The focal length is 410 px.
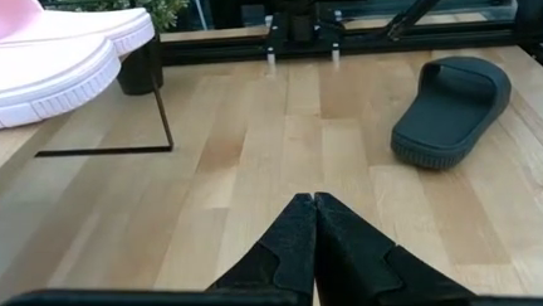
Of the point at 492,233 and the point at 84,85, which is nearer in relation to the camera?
the point at 84,85

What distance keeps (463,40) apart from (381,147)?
1.134ft

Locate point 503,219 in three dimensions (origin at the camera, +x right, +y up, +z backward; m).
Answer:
(0.204, -0.059, -0.356)

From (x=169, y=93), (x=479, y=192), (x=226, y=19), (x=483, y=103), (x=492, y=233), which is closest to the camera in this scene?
(x=492, y=233)

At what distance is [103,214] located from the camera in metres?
0.414

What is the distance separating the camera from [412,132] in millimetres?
430

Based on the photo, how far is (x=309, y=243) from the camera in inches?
2.95

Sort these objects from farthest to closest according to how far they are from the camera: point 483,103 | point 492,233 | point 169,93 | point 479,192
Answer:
point 169,93
point 483,103
point 479,192
point 492,233

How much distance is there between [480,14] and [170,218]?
27.35 inches

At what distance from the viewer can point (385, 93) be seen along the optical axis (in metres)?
0.568

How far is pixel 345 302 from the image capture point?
0.074 meters

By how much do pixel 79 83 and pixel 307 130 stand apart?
0.990 feet

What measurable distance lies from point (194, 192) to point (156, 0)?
0.278 meters

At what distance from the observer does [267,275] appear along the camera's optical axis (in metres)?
0.063

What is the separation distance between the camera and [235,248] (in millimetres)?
359

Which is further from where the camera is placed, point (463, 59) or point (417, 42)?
point (417, 42)

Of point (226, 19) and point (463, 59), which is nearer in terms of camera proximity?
point (463, 59)

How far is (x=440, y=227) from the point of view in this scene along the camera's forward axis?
35.6cm

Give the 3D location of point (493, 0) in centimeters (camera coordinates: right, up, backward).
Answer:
(41.6, 28.5, -74.5)

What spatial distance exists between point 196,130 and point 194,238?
0.195 meters

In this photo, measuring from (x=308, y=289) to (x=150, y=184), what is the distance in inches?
16.15

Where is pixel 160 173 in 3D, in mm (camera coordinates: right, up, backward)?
(-126, -23, -464)

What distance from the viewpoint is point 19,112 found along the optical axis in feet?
0.826
